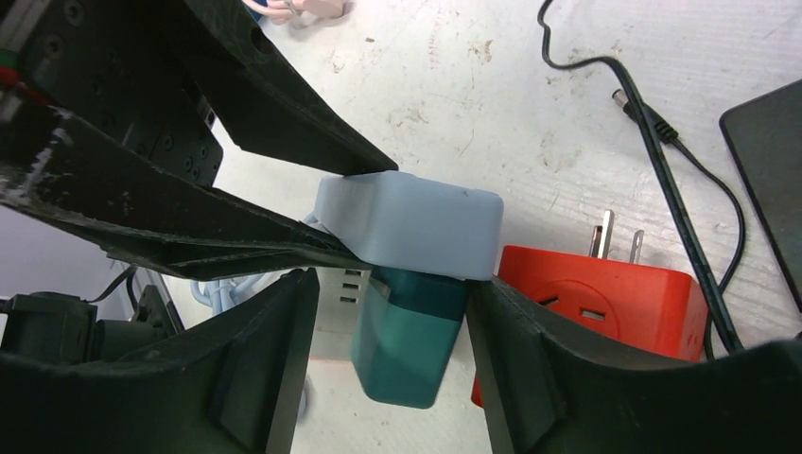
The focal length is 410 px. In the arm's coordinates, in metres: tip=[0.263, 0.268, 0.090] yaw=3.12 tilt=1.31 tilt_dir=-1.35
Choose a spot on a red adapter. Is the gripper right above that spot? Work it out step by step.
Red adapter: pixel (633, 302)
Spot straight below the gripper: (389, 276)
Gap right in the picture ≈ 0.072 m
Gap up in the picture ≈ -0.014 m
Picture right, in the arm's axes = (cos(yaw), sin(yaw)) = (cos(3.12), sin(3.12)) = (-1.000, 0.022)
Picture up, in the arm's axes = (-sin(yaw), cos(yaw)) = (-0.022, -1.000)
Move = gap right · picture right + gap up · picture up = 0.072 · (-1.000, 0.022) + (-0.014) · (-0.022, -1.000) = (-0.072, 0.016) m
Target = tip + move = (0.263, 0.268) + (-0.072, 0.016) = (0.191, 0.284) m
Distance to move = √((-0.072)² + 0.016²) = 0.074 m
Lined up (within 0.02 m)? 0.074 ≥ 0.02, so no
